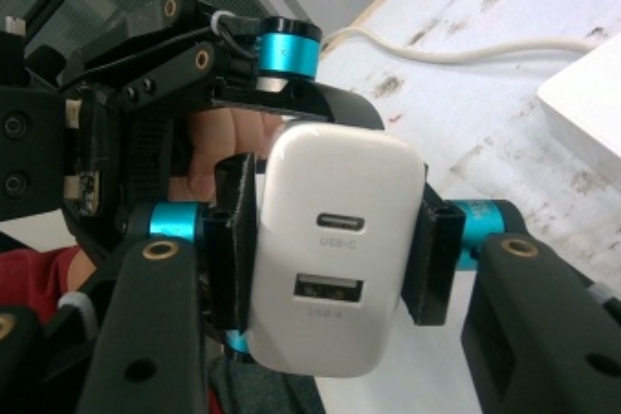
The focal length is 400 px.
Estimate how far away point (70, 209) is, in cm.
14.8
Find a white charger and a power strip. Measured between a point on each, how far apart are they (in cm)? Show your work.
White charger: at (347, 173), depth ≈ 8.8 cm
Power strip: at (607, 98), depth ≈ 17.2 cm
Offset across the image ≈ 13.3 cm
Depth offset = 17.2 - 8.8 = 8.4 cm
Straight-line distance = √(offset across the image² + depth offset²) = √(13.3² + 8.4²) = 15.7 cm
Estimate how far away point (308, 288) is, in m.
0.093
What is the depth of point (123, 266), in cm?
7.2
